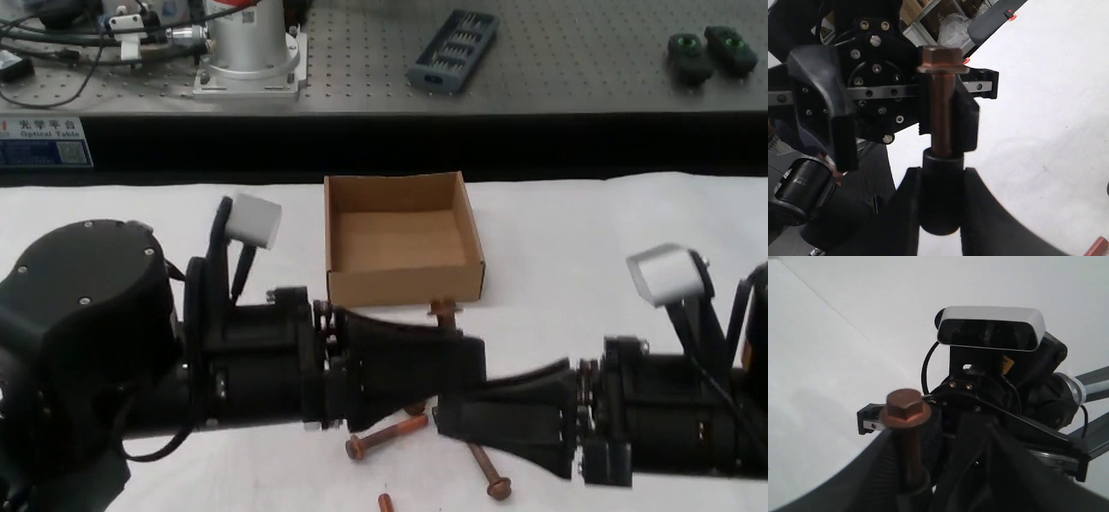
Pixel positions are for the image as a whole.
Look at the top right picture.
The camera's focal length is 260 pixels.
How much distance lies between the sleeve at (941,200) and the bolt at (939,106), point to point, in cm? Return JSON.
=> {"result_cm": 3.9}
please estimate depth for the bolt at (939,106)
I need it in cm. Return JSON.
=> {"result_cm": 10.2}
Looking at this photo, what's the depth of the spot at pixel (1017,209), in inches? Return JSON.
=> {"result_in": 11.8}
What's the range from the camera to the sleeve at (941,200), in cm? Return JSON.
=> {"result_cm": 10.7}
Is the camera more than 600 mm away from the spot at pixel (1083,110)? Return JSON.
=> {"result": false}
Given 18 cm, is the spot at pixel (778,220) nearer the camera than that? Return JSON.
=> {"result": false}
